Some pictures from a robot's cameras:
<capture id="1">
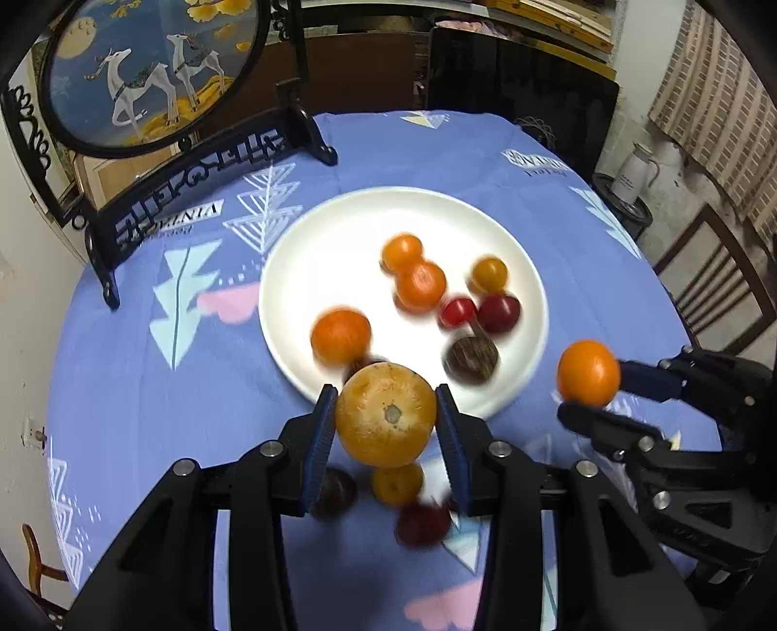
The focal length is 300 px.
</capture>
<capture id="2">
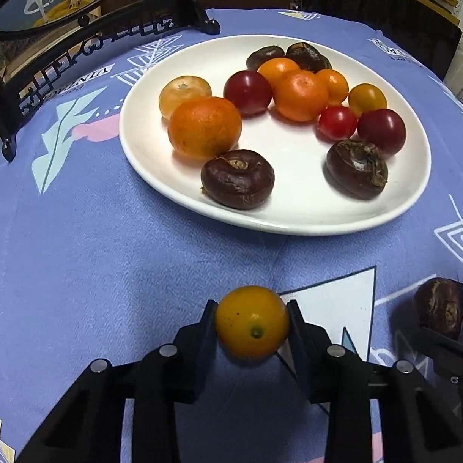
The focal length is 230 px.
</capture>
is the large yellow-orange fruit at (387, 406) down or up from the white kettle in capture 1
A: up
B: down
B
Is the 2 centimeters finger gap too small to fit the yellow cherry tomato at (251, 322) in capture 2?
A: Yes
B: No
A
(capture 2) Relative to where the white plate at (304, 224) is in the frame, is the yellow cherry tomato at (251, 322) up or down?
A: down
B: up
A
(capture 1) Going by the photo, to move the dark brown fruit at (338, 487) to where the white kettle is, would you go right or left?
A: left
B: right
B
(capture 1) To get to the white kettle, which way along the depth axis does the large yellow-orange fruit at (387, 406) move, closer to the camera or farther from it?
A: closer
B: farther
B
